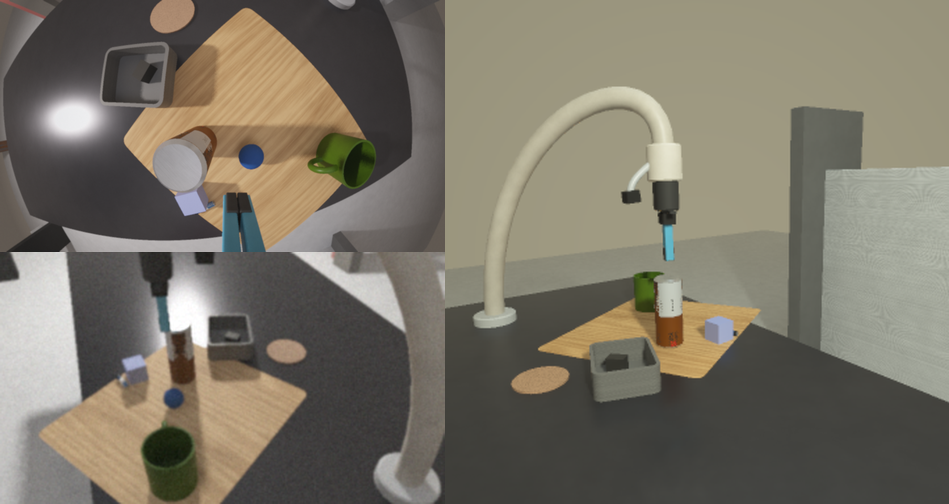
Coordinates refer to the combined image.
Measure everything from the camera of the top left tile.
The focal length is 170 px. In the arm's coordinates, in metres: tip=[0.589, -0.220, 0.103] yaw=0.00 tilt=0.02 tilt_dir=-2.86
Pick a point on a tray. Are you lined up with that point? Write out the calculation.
Tray: at (130, 87)
Going straight down, the gripper lands at: (232, 153)
Error right in the image ≈ -0.185 m
Error up in the image ≈ 0.114 m
Image right, in the arm's axes = (cos(yaw), sin(yaw)) = (cos(0.00), sin(0.00)) = (1.000, 0.000)
Image up, in the arm's axes = (-sin(yaw), cos(yaw)) = (0.000, 1.000)
Move = error right × image right + error up × image up = -0.185 × (1.000, 0.000) + 0.114 × (0.000, 1.000) = (-0.185, 0.114) m
New position = tip + move = (0.589, -0.220) + (-0.185, 0.114) = (0.404, -0.106) m
Distance to move = √((-0.185)² + 0.114²) = 0.217 m
Lined up (within 0.02 m)? 0.217 ≥ 0.02, so no
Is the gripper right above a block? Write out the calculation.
Block: at (192, 201)
Going straight down, the gripper lands at: (232, 153)
Error right in the image ≈ -0.062 m
Error up in the image ≈ -0.072 m
Image right, in the arm's axes = (cos(yaw), sin(yaw)) = (cos(0.00), sin(0.00)) = (1.000, 0.000)
Image up, in the arm's axes = (-sin(yaw), cos(yaw)) = (0.000, 1.000)
Move = error right × image right + error up × image up = -0.062 × (1.000, 0.000) + (-0.072) × (0.000, 1.000) = (-0.062, -0.072) m
New position = tip + move = (0.589, -0.220) + (-0.062, -0.072) = (0.527, -0.292) m
Distance to move = √((-0.062)² + (-0.072)²) = 0.095 m
Lined up (within 0.02 m)? 0.095 ≥ 0.02, so no
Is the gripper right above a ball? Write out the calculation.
Ball: at (251, 156)
Going straight down, the gripper lands at: (232, 153)
Error right in the image ≈ 0.026 m
Error up in the image ≈ 0.005 m
Image right, in the arm's axes = (cos(yaw), sin(yaw)) = (cos(0.00), sin(0.00)) = (1.000, 0.000)
Image up, in the arm's axes = (-sin(yaw), cos(yaw)) = (0.000, 1.000)
Move = error right × image right + error up × image up = 0.026 × (1.000, 0.000) + 0.005 × (0.000, 1.000) = (0.026, 0.005) m
New position = tip + move = (0.589, -0.220) + (0.026, 0.005) = (0.615, -0.215) m
Distance to move = √(0.026² + 0.005²) = 0.026 m
Lined up (within 0.02 m)? 0.026 ≥ 0.02, so no
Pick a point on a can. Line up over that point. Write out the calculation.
Can: at (185, 159)
Going straight down, the gripper lands at: (232, 153)
Error right in the image ≈ -0.044 m
Error up in the image ≈ 0.028 m, ignoring height (the point only appears below the landing spot because of the viewpoint)
Image right, in the arm's axes = (cos(yaw), sin(yaw)) = (cos(0.00), sin(0.00)) = (1.000, 0.000)
Image up, in the arm's axes = (-sin(yaw), cos(yaw)) = (0.000, 1.000)
Move = error right × image right + error up × image up = -0.044 × (1.000, 0.000) + 0.028 × (0.000, 1.000) = (-0.044, 0.028) m
New position = tip + move = (0.589, -0.220) + (-0.044, 0.028) = (0.545, -0.192) m
Distance to move = √((-0.044)² + 0.028²) = 0.052 m
Lined up before moving (within 0.02 m)? 0.052 ≥ 0.02, so no
